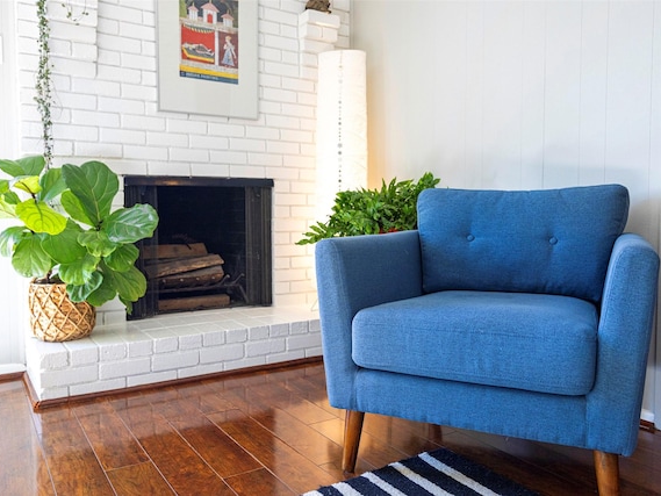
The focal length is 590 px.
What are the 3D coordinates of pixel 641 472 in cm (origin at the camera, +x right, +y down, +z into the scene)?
(87, 63, 164)

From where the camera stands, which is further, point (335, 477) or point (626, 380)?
point (335, 477)

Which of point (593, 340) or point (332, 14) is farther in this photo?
point (332, 14)

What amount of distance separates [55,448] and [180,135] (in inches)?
63.8

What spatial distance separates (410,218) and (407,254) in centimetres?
63

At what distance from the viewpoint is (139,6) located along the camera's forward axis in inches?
111

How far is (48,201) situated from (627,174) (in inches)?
87.3

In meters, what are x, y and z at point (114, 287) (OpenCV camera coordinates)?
(-0.87, 0.16, 2.40)

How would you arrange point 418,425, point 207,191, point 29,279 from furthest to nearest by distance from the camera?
point 207,191, point 29,279, point 418,425

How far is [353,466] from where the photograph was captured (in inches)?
65.2

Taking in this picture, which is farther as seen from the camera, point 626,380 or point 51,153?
point 51,153

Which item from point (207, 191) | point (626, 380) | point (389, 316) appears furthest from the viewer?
point (207, 191)

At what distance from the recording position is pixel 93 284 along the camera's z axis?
2307 millimetres

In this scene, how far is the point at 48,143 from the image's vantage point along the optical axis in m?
2.61

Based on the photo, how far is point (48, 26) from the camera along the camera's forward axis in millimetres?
2576

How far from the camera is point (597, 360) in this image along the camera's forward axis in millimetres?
1354

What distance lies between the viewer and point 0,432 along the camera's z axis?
6.49ft

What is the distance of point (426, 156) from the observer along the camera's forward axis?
2.92 metres

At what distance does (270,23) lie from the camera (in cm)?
318

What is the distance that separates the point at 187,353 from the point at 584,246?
1.65 m

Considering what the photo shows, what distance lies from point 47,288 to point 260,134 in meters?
1.34

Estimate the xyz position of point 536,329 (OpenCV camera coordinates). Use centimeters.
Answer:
(49, 19, 139)

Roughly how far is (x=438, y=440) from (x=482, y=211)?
30.8 inches
